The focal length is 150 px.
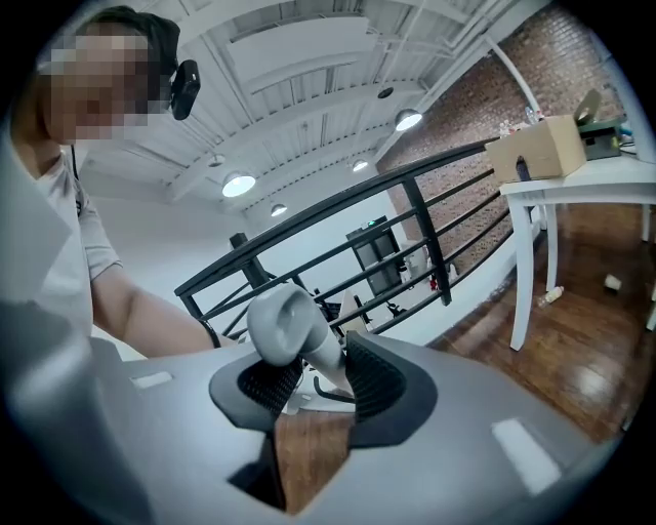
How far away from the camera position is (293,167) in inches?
143.96

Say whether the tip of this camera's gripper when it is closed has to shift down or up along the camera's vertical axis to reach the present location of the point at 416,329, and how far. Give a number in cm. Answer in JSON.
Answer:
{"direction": "down", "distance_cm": 39.1}

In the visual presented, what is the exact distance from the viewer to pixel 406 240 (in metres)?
5.982

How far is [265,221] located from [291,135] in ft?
9.481

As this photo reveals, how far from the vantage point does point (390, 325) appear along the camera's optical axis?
843 mm

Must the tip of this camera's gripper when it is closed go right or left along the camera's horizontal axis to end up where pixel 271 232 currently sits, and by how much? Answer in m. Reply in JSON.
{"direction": "left", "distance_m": 0.254}

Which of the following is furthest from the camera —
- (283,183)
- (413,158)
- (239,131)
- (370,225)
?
(370,225)

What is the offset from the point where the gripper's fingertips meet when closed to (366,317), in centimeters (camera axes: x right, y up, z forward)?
(144.7, -194.8, 472.1)

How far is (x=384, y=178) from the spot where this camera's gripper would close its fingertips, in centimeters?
85.5

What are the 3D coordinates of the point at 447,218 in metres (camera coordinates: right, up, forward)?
(3.399, 1.040, 3.502)

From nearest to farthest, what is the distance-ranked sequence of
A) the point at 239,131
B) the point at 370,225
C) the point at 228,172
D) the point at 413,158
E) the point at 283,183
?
the point at 239,131
the point at 228,172
the point at 413,158
the point at 283,183
the point at 370,225

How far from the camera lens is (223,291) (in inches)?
104.42

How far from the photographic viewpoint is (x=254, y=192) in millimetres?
3971

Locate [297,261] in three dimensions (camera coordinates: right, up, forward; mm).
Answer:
(-852, -170, 5185)

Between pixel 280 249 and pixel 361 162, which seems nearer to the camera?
pixel 361 162

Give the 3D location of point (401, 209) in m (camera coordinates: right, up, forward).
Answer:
(2.894, 1.748, 5.231)

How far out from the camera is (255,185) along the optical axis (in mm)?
3672

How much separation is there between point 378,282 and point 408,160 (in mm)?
4505

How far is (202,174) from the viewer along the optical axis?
1998 millimetres

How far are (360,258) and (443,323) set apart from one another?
5.361 m

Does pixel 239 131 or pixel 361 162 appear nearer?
pixel 239 131

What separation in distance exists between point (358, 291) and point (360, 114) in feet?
17.766

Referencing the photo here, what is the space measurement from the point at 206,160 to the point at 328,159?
342.7 centimetres

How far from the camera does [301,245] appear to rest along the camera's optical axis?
17.035 feet

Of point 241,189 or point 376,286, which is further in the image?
point 376,286

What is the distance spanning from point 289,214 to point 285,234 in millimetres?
4477

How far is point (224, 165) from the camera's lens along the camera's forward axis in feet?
8.249
